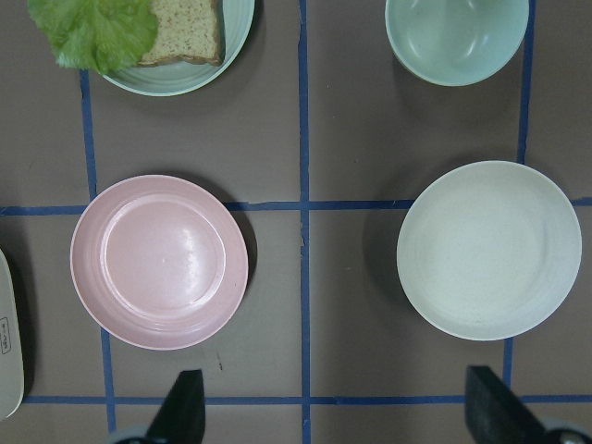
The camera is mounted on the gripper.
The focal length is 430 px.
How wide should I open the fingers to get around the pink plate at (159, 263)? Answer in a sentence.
The estimated width of the pink plate at (159, 263) is 201 millimetres.
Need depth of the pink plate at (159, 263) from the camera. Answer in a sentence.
The z-distance from the camera to the pink plate at (159, 263) is 501 millimetres.
